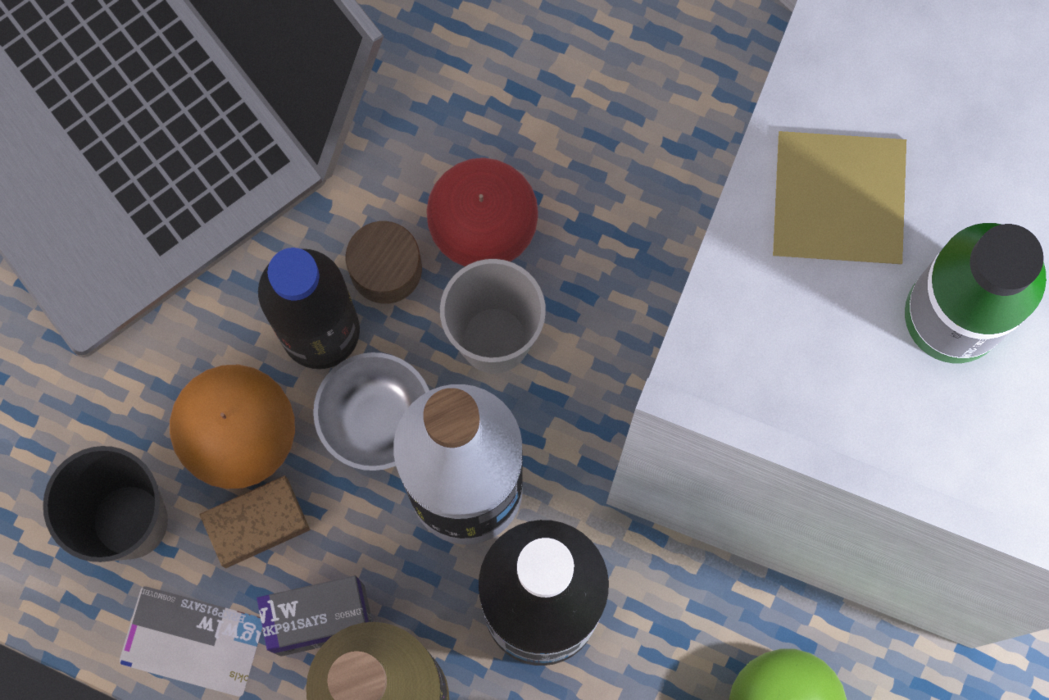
Question: How much distance lies between the bottle @ column 976, row 292 and the card @ column 192, row 641, point to point?
A) 2.2 feet
B) 3.4 feet
Answer: A)

Question: Where along the depth axis is the bottle @ column 976, row 292, counting from the camera?
A) 4.5 feet
B) 3.1 feet
Answer: B)

Question: What's the 3D distance pixel column 20, row 365 to the cylinder @ column 383, row 261?
A) 0.3 feet
B) 0.9 feet
C) 0.4 feet
D) 0.6 feet
Answer: B)

Question: Could you estimate how far the cylinder @ column 383, row 261 is from the camera?
A) 1.6 feet
B) 7.9 feet
C) 2.7 feet
D) 4.6 feet
Answer: D)

Question: Which is nearer to the camera, would you say: pixel column 949, row 151 or pixel column 272, row 296?
A) pixel column 949, row 151
B) pixel column 272, row 296
Answer: A)

Question: As seen in the photo, which lies farther from the camera: pixel column 170, row 281 or pixel column 101, row 698?
A) pixel column 170, row 281
B) pixel column 101, row 698
Answer: B)

